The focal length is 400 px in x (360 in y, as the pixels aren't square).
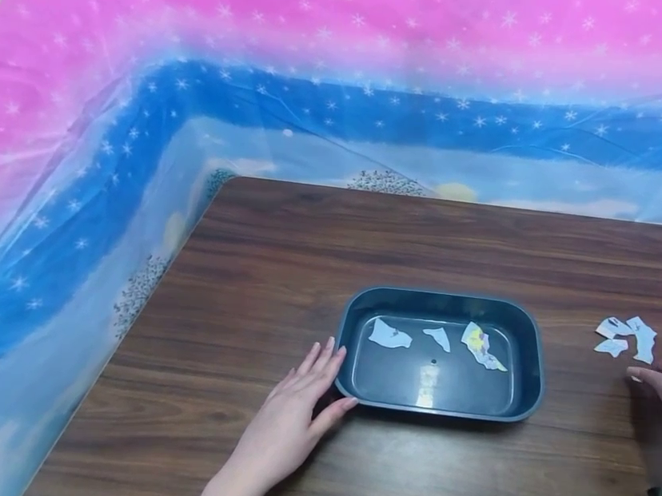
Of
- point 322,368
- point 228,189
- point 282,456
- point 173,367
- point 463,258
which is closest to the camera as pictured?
point 282,456

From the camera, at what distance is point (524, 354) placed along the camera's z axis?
0.49 meters

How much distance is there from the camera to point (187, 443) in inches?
19.25

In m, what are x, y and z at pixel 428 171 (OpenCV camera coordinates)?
(0.165, -0.144, 0.656)

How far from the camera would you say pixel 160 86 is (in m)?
0.62

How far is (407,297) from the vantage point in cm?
56.4

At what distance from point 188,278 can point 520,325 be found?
485 millimetres

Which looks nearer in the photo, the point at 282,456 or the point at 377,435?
the point at 282,456

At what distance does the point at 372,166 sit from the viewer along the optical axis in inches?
26.65

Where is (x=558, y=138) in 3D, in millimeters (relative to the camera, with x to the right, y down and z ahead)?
(335, -180, 542)

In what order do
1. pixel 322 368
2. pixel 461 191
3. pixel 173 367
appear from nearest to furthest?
pixel 322 368, pixel 173 367, pixel 461 191

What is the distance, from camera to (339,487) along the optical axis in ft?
1.44

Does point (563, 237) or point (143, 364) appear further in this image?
point (563, 237)

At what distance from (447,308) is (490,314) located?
62 millimetres

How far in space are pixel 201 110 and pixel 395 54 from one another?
339 millimetres

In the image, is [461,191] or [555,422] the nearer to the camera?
[555,422]

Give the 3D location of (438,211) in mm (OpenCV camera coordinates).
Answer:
(189, -72, 686)

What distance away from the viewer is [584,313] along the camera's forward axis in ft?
1.75

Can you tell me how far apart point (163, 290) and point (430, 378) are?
1.316 feet

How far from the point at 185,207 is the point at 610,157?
0.68 metres

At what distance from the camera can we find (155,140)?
61.8 cm

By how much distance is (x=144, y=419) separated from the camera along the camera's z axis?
0.51 m

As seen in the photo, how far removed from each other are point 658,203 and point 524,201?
22.1 centimetres
